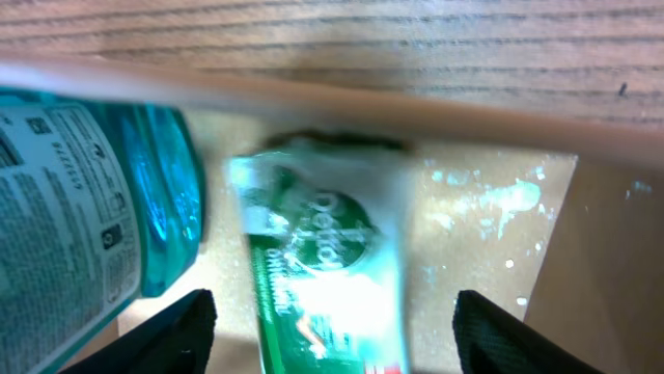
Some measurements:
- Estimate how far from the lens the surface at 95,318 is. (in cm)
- 8.4 centimetres
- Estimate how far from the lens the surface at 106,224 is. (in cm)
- 8.6 centimetres
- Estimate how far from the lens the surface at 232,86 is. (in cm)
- 12.7 centimetres
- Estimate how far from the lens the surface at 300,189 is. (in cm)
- 10.6 centimetres
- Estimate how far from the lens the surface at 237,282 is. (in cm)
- 15.0 centimetres
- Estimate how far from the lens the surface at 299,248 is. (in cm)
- 10.9 centimetres
